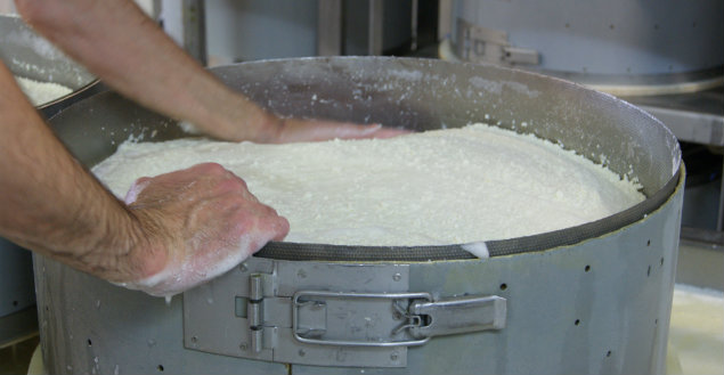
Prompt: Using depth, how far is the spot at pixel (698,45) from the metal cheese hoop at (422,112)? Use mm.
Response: 462 millimetres

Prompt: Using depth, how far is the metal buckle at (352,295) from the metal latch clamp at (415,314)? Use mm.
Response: 42 millimetres

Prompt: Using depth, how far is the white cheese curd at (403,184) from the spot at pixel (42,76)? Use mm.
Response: 508 millimetres

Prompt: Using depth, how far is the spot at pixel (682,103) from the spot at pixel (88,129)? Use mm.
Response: 716 millimetres

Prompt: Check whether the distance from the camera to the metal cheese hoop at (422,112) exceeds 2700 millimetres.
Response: nope

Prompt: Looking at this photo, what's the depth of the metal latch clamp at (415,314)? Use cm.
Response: 91.7 centimetres

